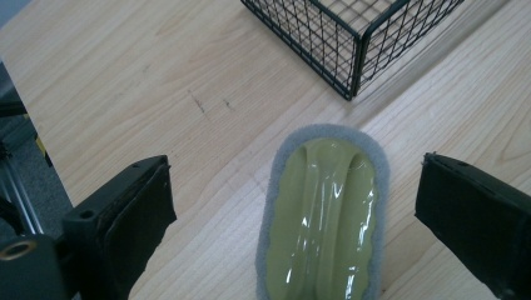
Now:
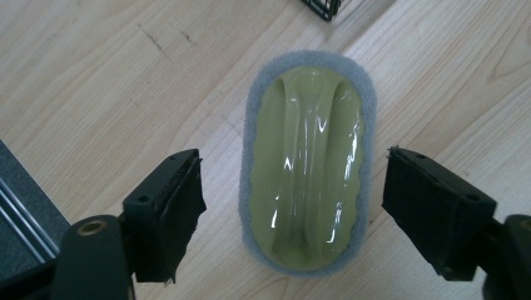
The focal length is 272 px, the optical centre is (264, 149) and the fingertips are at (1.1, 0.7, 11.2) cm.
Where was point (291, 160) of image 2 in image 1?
[308, 220]
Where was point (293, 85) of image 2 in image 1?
[314, 153]
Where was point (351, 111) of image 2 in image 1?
[365, 180]
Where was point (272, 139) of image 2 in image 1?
[292, 199]
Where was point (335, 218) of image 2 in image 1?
[347, 281]
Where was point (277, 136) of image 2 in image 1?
[297, 197]
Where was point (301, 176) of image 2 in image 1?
[316, 236]
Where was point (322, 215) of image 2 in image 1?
[334, 276]
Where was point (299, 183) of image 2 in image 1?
[314, 242]
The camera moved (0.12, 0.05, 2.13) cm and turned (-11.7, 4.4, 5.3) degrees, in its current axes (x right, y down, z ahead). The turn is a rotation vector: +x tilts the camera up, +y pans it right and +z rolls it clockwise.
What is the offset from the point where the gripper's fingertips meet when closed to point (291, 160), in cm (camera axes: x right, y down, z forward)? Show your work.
In image 1: (308, 220)
Lens distortion: small
Corrected for the turn = (308, 220) rotated by (11.7, -4.4, -5.3) degrees = (289, 159)
Disparity in x = 289 - 291 = -2 px, too small to triangulate
Estimated depth: about 13.6 cm
Right of the camera = (x - centre x) * depth / focal length = (291 - 264) * 13.6 / 272 = 1.3 cm
Down from the camera = (y - centre y) * depth / focal length = (160 - 149) * 13.6 / 272 = 0.5 cm
Offset = (right, down, depth) - fingertips = (1.3, 0.5, 13.6) - (1.1, 0.7, 11.2) = (0.2, -0.2, 2.4) cm
Would the fingertips close on that exact spot? no
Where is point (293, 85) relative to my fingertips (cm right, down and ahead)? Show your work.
In image 1: (314, 153)
Lens distortion: small
Corrected for the turn = (314, 153) rotated by (11.7, -4.4, -5.3) degrees = (291, 93)
Disparity in y = 93 - 85 = 8 px, too small to triangulate
Estimated depth: about 14.0 cm
Right of the camera = (x - centre x) * depth / focal length = (293 - 264) * 14.0 / 272 = 1.5 cm
Down from the camera = (y - centre y) * depth / focal length = (85 - 149) * 14.0 / 272 = -3.3 cm
Offset = (right, down, depth) - fingertips = (1.5, -3.3, 14.0) - (1.1, 0.7, 11.2) = (0.4, -4.0, 2.8) cm
Would the fingertips close on that exact spot? no
